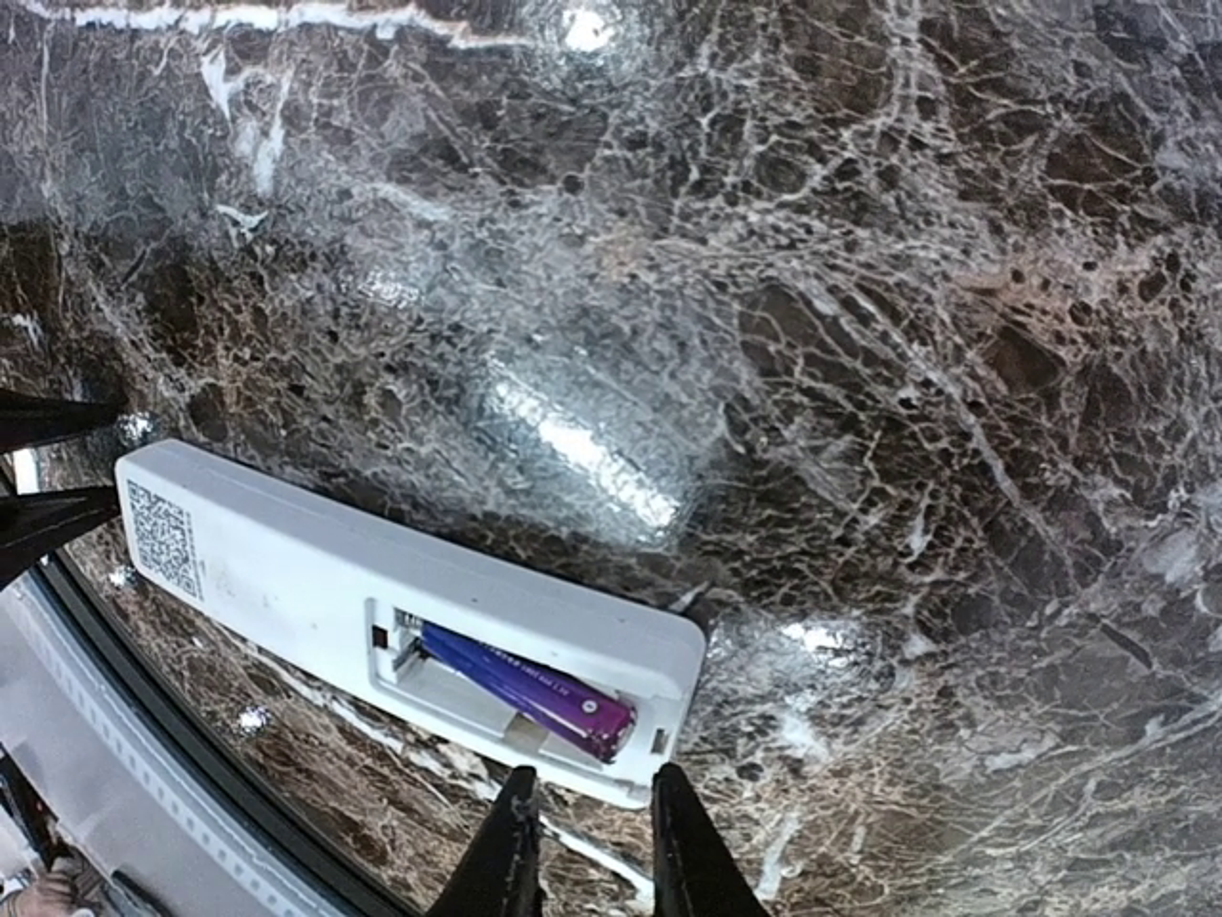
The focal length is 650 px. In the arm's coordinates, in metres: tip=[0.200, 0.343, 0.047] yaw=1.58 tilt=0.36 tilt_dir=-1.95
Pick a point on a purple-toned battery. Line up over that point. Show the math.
Purple-toned battery: pixel (575, 711)
Going straight down, the gripper lands at: (624, 732)
Error right in the picture: about -0.006 m
Error up in the picture: about 0.009 m
Picture right, in the arm's axes = (cos(yaw), sin(yaw)) = (cos(1.58), sin(1.58)) = (-0.009, 1.000)
Picture up, in the arm's axes = (-sin(yaw), cos(yaw)) = (-1.000, -0.009)
Move = error right * picture right + error up * picture up = -0.006 * (-0.009, 1.000) + 0.009 * (-1.000, -0.009) = (-0.009, -0.006) m
Target = tip + move = (0.200, 0.343) + (-0.009, -0.006) = (0.191, 0.337) m
Distance to move = sqrt((-0.009)^2 + (-0.006)^2) = 0.011 m
Lined up before the move (within 0.02 m)? 0.011 < 0.02, so yes
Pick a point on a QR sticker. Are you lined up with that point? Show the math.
QR sticker: pixel (159, 520)
Going straight down, the gripper lands at: (624, 732)
Error right in the picture: about -0.116 m
Error up in the picture: about 0.024 m
Picture right, in the arm's axes = (cos(yaw), sin(yaw)) = (cos(1.58), sin(1.58)) = (-0.009, 1.000)
Picture up, in the arm's axes = (-sin(yaw), cos(yaw)) = (-1.000, -0.009)
Move = error right * picture right + error up * picture up = -0.116 * (-0.009, 1.000) + 0.024 * (-1.000, -0.009) = (-0.023, -0.116) m
Target = tip + move = (0.200, 0.343) + (-0.023, -0.116) = (0.177, 0.227) m
Distance to move = sqrt((-0.023)^2 + (-0.116)^2) = 0.118 m
Lined up (within 0.02 m)? 0.118 >= 0.02, so no
